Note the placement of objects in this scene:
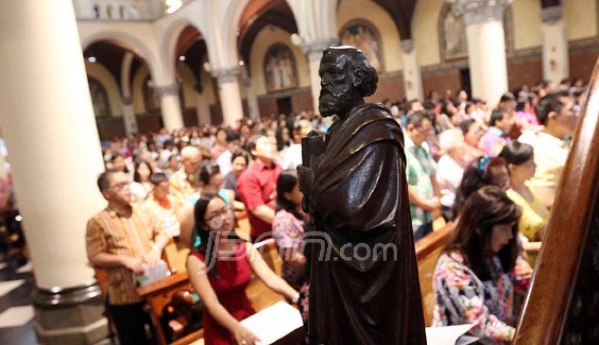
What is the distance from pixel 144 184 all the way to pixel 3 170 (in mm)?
4655

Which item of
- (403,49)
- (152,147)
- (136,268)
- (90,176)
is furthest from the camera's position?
(403,49)

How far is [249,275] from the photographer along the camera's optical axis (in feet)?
9.48

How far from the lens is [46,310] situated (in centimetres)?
438

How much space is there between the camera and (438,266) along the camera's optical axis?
232 centimetres

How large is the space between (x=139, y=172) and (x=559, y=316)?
6.10 meters

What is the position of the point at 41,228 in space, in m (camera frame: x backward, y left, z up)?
(-4.32, 2.21, -0.48)

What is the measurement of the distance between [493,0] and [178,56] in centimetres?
1789

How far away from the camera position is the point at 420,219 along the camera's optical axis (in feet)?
14.0

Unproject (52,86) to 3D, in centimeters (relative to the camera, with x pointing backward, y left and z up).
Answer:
(-416, 204, 71)

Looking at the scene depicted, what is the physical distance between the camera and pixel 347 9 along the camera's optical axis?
20.5 m

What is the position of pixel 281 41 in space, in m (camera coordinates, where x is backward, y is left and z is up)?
(-24.23, 0.88, 6.31)

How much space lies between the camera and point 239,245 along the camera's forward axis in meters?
2.88

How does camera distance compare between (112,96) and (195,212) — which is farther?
(112,96)

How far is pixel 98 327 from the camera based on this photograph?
439 cm

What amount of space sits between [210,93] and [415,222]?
26.0 m

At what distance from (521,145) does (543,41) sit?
504 inches

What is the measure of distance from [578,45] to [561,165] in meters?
12.1

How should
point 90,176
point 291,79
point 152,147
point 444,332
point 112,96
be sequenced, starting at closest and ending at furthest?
point 444,332
point 90,176
point 152,147
point 291,79
point 112,96

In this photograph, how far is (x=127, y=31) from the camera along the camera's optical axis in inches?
771

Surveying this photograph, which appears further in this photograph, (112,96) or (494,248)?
(112,96)

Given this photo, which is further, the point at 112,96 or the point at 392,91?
the point at 112,96

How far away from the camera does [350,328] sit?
1.35m
